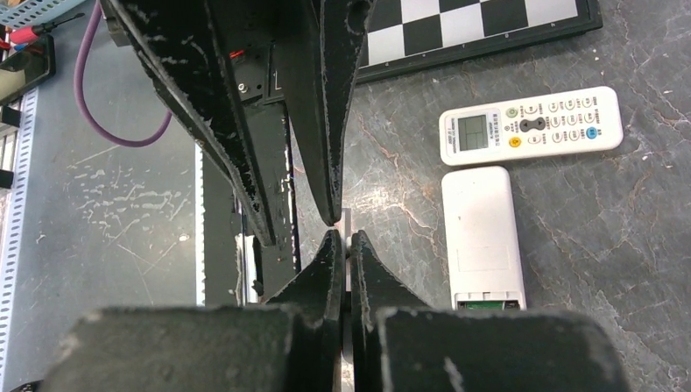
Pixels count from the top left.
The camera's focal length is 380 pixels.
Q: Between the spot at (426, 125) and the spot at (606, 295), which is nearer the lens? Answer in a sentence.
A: Depth-wise, of the spot at (606, 295) and the spot at (426, 125), the nearer is the spot at (606, 295).
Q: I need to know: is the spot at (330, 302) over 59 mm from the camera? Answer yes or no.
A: yes
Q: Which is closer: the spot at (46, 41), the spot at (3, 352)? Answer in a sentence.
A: From the camera's viewpoint, the closer of the spot at (46, 41) and the spot at (3, 352) is the spot at (3, 352).
